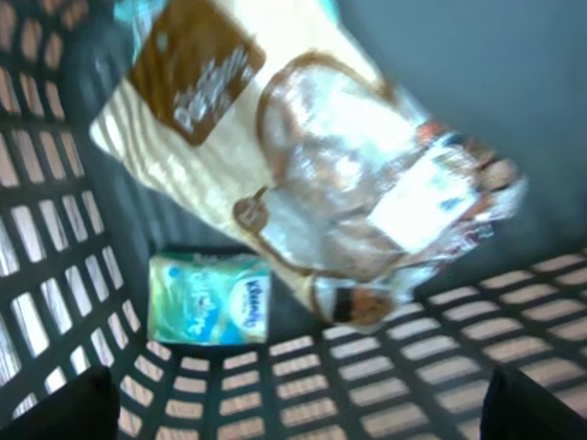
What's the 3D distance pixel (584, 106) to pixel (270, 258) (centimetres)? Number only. 23.3
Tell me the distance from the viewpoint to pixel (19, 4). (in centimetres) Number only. 21.3
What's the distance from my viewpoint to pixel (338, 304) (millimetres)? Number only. 305
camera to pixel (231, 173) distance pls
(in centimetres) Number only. 27.1
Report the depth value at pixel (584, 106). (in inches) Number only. 12.4
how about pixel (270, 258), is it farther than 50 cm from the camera nope
